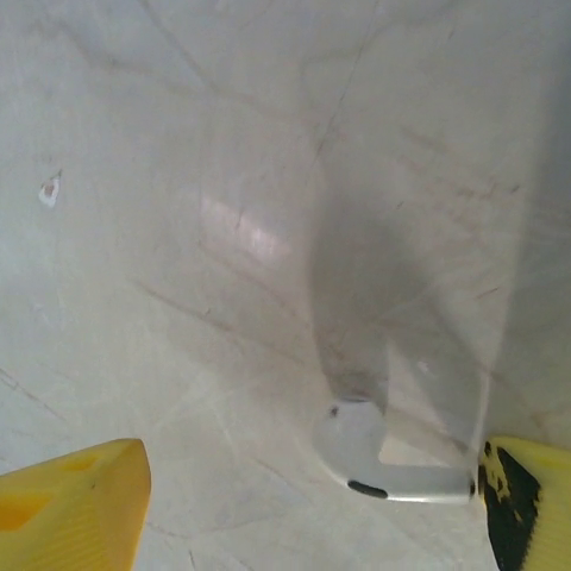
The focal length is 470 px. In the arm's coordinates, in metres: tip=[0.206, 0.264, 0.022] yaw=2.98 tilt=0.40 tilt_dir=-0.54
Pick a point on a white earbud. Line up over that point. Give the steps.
White earbud: pixel (351, 445)
Where the gripper would land: (333, 428)
Offset right in the picture ~ 0.005 m
Offset up in the picture ~ -0.003 m
Picture right, in the arm's axes = (cos(yaw), sin(yaw)) = (cos(2.98), sin(2.98)) = (-0.987, 0.161)
Picture up, in the arm's axes = (-sin(yaw), cos(yaw)) = (-0.161, -0.987)
Move = offset right * picture right + offset up * picture up = 0.005 * (-0.987, 0.161) + (-0.003) * (-0.161, -0.987) = (-0.004, 0.004) m
Goal = tip + move = (0.206, 0.264) + (-0.004, 0.004) = (0.202, 0.268) m
Length of the move = sqrt((-0.004)**2 + 0.004**2) = 0.006 m
Lined up to begin with (within 0.02 m)? 0.006 < 0.02, so yes
